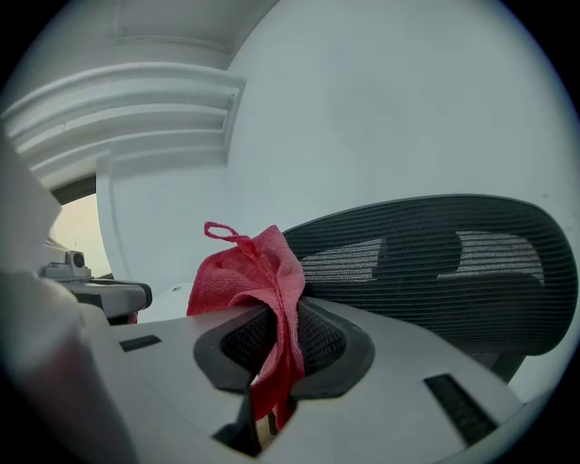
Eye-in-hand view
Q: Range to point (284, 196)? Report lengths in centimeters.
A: The camera is 63.4 cm from point (284, 196).
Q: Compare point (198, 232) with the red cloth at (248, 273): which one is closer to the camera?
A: The red cloth at (248, 273), it seems.
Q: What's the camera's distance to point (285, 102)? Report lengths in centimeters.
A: Approximately 48.3 cm.
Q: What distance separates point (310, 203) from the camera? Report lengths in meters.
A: 0.535 m.
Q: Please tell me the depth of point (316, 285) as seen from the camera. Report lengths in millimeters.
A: Estimated at 124 mm.
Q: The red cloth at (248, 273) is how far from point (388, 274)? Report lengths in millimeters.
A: Estimated: 115 mm.
